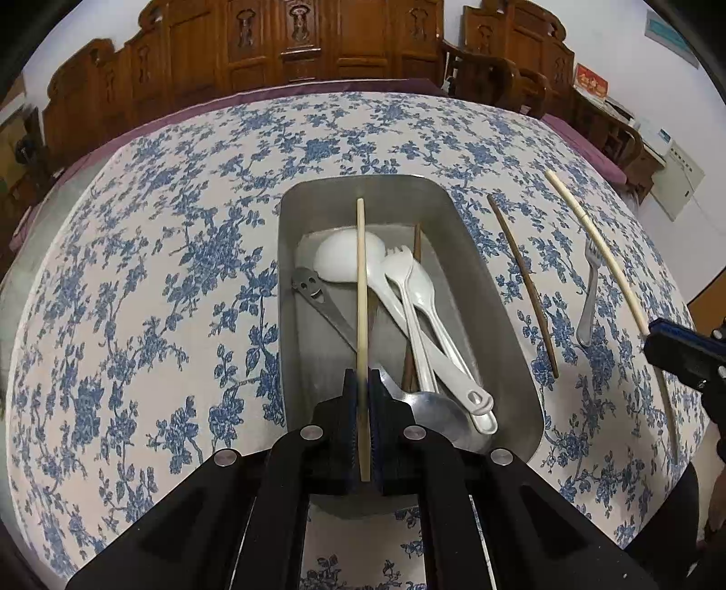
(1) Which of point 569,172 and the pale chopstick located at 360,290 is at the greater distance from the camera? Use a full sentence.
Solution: Between point 569,172 and the pale chopstick located at 360,290, the more distant from the lens is point 569,172.
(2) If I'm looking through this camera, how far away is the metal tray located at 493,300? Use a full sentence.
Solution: Measured from the camera, the metal tray located at 493,300 is 15.3 centimetres away.
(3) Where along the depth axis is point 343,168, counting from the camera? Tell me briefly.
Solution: The z-distance from the camera to point 343,168 is 29.0 centimetres.
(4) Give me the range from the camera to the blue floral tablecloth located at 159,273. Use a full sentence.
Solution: Looking through the camera, the blue floral tablecloth located at 159,273 is about 20.8 centimetres away.
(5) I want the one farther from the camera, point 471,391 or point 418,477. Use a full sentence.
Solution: Ranking point 471,391 and point 418,477 by depth, the farther comes out as point 471,391.
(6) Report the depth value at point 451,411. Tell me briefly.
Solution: The scene depth at point 451,411 is 15.1 centimetres.
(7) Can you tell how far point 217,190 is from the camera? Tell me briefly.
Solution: Along the camera's viewing axis, point 217,190 is 26.8 centimetres out.
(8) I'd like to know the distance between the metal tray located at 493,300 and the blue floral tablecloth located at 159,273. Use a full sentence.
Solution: A straight line from the metal tray located at 493,300 to the blue floral tablecloth located at 159,273 would be 27.4 centimetres long.
